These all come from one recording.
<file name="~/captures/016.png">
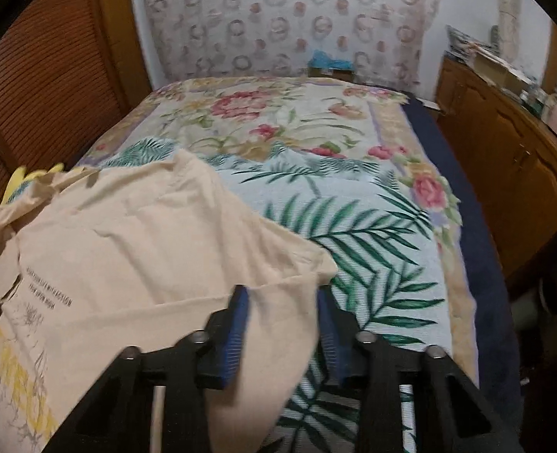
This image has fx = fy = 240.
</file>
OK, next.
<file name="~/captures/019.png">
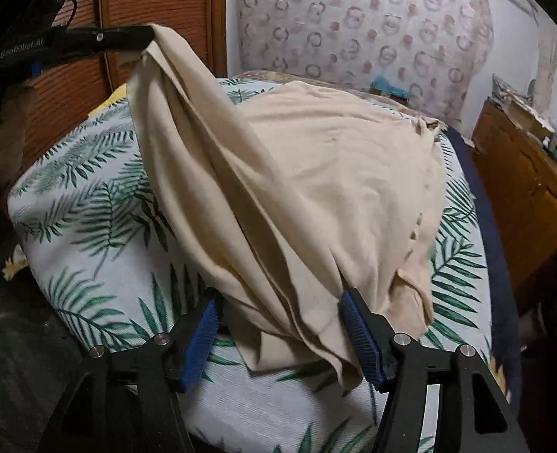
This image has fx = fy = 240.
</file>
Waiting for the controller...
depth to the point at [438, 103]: 60.5 inches
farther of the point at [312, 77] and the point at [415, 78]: the point at [312, 77]
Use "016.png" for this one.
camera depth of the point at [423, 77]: 51.2 inches
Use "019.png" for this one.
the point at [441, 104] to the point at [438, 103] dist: 1.4 inches
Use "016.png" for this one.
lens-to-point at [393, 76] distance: 53.4 inches
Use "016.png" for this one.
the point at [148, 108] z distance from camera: 33.7 inches
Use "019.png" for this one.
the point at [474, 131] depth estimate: 57.6 inches
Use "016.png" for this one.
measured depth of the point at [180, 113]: 31.8 inches
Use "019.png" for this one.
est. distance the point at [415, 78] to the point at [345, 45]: 26.0 inches
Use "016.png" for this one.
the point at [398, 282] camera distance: 5.3 inches
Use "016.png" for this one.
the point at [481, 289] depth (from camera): 12.8 inches
